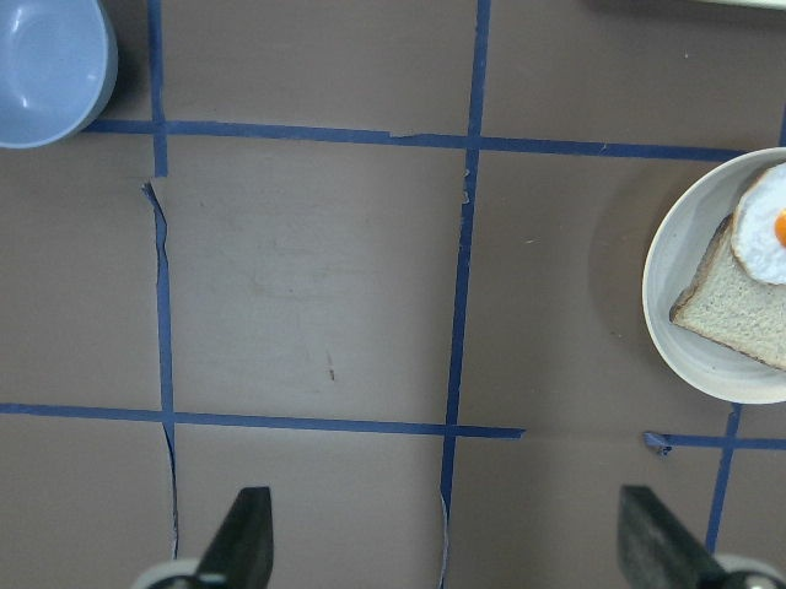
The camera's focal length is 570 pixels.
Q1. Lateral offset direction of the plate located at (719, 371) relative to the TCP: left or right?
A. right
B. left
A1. A.

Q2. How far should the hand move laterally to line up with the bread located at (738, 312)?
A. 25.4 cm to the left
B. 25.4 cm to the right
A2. B.

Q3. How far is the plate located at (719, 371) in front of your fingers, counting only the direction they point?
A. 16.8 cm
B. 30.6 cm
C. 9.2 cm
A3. B.

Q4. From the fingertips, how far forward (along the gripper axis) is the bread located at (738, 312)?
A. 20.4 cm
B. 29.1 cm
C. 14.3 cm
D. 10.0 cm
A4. B.

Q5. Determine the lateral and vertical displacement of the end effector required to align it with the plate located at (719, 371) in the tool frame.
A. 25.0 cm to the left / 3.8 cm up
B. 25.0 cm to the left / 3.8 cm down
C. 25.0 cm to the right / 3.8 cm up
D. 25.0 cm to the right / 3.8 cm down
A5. D.

